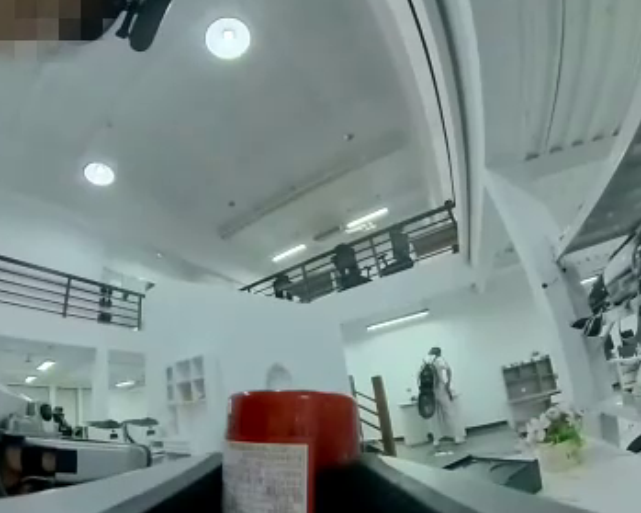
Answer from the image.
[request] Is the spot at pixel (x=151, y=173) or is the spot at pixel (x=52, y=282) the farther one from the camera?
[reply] The spot at pixel (x=151, y=173)
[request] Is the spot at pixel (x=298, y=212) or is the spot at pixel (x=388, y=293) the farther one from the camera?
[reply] The spot at pixel (x=298, y=212)
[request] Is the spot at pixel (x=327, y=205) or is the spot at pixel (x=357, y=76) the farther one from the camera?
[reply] The spot at pixel (x=327, y=205)
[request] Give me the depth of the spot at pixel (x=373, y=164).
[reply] ~6.29 metres
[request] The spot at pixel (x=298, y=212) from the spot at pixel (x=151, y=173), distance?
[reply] ~3.54 metres
